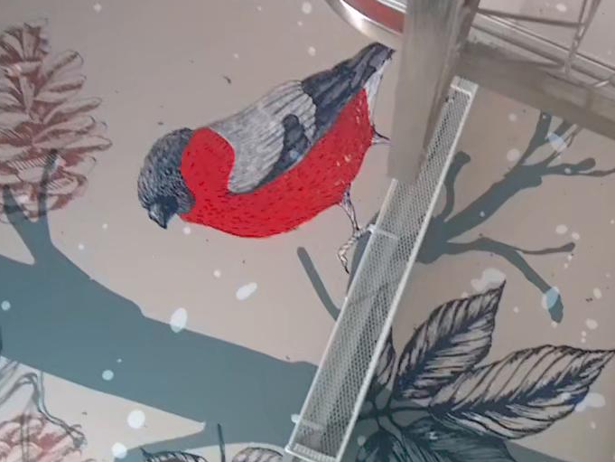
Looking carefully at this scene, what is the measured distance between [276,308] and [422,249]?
0.599ft

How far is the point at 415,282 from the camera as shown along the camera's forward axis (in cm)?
74.2

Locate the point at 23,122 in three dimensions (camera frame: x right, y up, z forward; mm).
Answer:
(-317, 122, 841)

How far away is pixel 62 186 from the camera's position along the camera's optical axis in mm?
815

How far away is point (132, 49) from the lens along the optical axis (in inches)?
33.60

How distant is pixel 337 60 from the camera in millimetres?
827

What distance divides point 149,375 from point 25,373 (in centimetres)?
12.3

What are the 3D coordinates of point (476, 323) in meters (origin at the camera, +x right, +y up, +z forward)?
(0.206, -0.106, 0.720)

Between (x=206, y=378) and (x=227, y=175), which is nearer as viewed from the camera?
(x=206, y=378)

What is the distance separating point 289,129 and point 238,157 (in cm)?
6.9

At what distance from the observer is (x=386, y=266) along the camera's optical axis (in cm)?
71.4

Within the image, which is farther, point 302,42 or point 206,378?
point 302,42

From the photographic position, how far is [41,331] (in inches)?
30.46

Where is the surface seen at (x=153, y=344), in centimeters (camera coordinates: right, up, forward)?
(-15.8, -11.6, 75.8)

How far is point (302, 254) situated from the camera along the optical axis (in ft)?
2.51

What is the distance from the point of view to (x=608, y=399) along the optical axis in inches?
26.61

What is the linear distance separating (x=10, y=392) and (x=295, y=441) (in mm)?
306

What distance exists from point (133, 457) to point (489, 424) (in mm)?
383

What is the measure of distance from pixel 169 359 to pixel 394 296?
255mm

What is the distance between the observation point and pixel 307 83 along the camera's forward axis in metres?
0.82

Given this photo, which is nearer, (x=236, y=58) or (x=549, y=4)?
(x=549, y=4)
